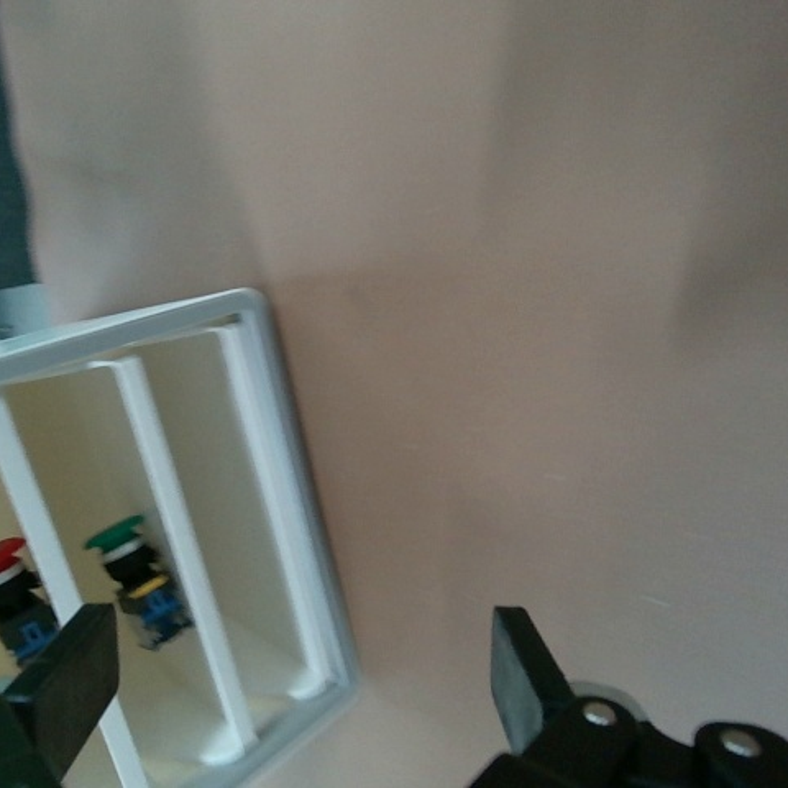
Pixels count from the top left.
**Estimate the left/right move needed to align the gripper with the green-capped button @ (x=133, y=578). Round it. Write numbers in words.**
twelve centimetres left

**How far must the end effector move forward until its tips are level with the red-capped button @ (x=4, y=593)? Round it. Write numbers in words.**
nineteen centimetres

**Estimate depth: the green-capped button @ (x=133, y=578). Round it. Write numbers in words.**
thirty-nine centimetres

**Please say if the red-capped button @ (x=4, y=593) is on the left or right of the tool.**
left

